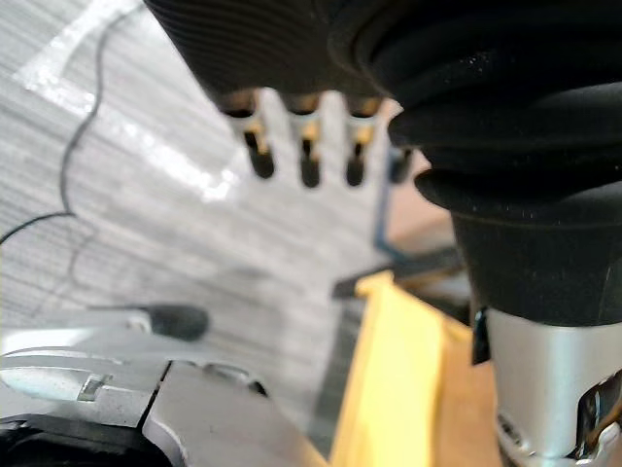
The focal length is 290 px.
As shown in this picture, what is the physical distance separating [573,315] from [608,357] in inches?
0.82

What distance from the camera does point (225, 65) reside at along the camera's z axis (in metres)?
0.083

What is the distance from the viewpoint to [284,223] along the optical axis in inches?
27.53

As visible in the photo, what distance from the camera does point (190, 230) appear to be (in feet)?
1.932

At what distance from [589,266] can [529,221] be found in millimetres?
17

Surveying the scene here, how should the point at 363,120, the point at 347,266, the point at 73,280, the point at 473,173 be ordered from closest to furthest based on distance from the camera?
the point at 473,173 < the point at 363,120 < the point at 73,280 < the point at 347,266

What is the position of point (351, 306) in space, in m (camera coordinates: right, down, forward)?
(0.077, 0.158, 0.738)

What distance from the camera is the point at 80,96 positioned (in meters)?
0.542

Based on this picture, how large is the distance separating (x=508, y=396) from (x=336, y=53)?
0.420ft

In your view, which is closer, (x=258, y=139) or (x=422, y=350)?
(x=258, y=139)

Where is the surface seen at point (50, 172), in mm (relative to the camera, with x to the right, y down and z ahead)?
(-461, -122, 499)

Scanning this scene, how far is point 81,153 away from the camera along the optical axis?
0.527 meters

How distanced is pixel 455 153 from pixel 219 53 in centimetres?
6.5

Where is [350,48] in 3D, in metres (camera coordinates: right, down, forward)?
(0.007, -0.043, 0.065)

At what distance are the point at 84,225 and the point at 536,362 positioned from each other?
635mm

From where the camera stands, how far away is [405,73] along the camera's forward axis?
63mm

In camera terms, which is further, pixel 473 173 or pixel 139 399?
pixel 139 399

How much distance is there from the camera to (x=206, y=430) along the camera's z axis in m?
0.099

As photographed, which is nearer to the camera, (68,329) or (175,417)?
(175,417)

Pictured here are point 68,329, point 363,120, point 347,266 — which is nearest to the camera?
point 363,120

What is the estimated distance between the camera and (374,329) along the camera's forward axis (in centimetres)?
48.6

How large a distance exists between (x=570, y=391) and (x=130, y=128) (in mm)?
712

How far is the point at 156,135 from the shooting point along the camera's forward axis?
23.45 inches
